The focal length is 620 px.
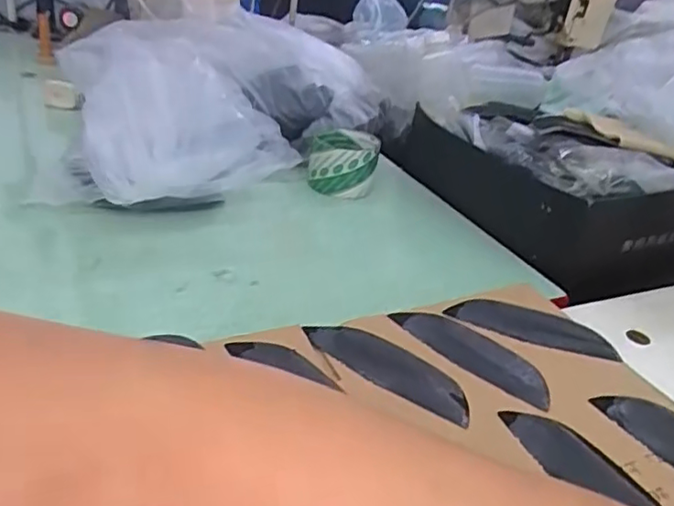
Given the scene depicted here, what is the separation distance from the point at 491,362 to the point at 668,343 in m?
0.181

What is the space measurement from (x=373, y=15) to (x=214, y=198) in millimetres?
2212

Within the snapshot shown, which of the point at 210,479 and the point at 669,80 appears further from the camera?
the point at 669,80

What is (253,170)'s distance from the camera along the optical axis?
2.196 feet

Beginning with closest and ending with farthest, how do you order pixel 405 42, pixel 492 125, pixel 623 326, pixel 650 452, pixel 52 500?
pixel 52 500 < pixel 650 452 < pixel 623 326 < pixel 492 125 < pixel 405 42

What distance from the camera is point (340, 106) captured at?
33.16 inches

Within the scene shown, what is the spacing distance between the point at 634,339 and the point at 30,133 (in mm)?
1598

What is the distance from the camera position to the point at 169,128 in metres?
0.733

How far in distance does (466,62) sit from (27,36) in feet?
2.842

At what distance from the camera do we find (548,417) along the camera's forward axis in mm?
433

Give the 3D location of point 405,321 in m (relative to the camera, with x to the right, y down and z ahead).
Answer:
(0.057, 0.057, 0.514)

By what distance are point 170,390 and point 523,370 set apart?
1.055ft

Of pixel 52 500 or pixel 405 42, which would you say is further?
pixel 405 42

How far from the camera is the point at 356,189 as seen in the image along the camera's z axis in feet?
2.478

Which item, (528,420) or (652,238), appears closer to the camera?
(528,420)

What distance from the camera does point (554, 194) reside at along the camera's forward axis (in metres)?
0.617

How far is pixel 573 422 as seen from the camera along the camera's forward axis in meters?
0.431

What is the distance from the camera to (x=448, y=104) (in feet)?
2.472

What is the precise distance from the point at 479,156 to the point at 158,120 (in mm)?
375

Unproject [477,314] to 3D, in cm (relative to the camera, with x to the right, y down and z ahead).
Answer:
(11.9, 5.2, 52.5)

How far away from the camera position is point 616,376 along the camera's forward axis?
0.469 meters

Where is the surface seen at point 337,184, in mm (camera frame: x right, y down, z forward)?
(1, -82, 746)

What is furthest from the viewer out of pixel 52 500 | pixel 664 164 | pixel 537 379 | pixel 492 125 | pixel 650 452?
pixel 492 125
